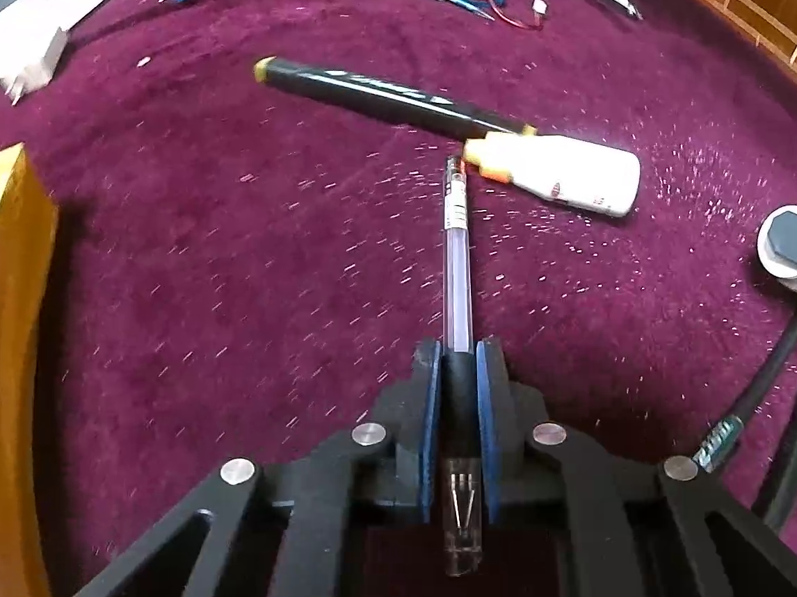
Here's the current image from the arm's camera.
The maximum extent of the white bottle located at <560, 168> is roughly 0.073 m.
